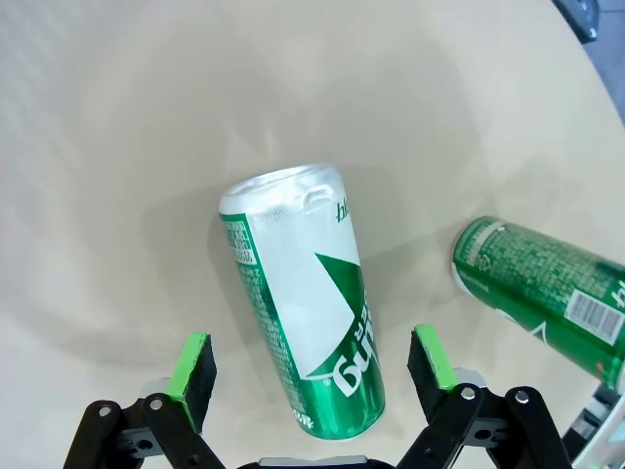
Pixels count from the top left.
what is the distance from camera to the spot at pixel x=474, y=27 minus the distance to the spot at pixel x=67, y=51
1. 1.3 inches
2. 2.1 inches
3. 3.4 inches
2
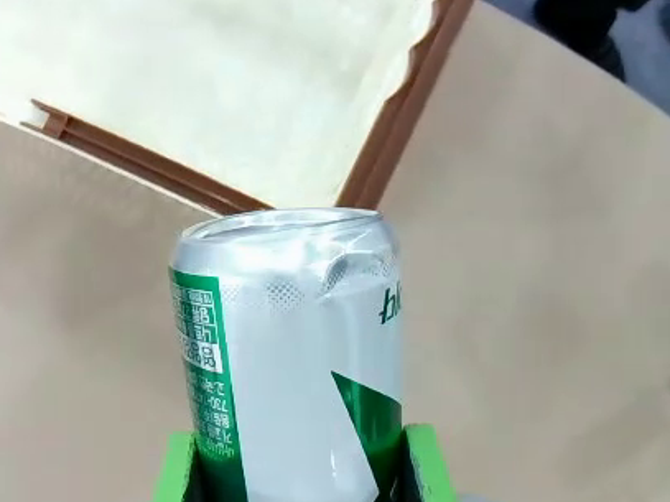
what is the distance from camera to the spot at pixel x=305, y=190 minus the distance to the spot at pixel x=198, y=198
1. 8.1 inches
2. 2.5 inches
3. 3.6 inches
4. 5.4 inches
1
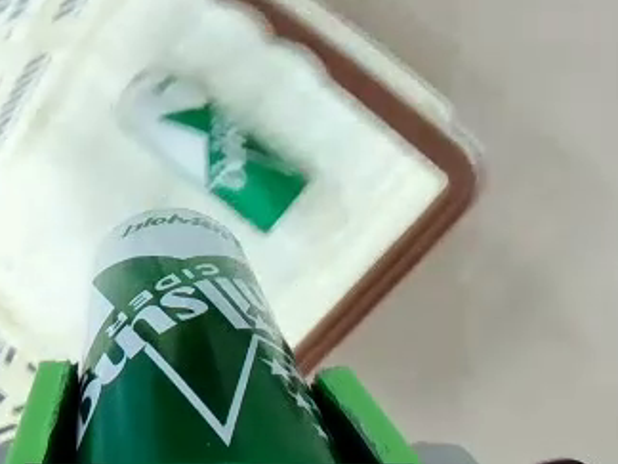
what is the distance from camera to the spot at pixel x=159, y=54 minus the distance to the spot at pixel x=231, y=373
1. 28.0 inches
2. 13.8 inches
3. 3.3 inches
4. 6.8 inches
2
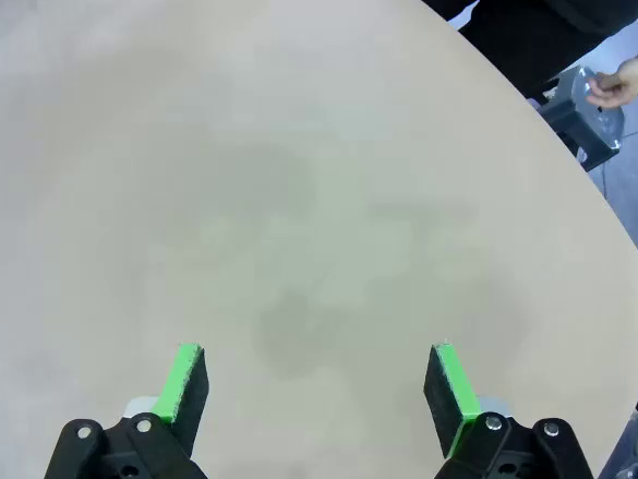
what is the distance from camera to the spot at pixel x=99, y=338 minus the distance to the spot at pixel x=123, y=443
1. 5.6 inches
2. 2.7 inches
1
